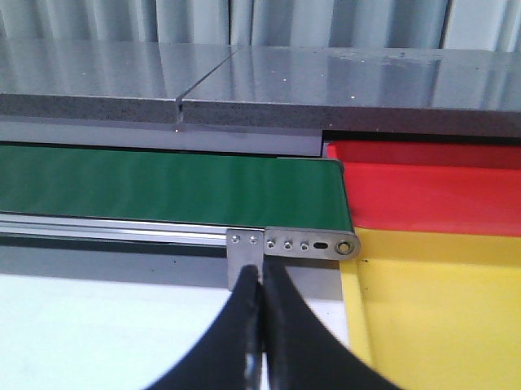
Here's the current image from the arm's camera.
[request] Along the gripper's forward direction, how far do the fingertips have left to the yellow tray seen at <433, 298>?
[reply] 20.6 centimeters
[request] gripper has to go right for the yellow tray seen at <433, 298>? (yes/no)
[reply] yes
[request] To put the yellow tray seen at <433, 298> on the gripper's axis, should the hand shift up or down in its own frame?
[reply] down
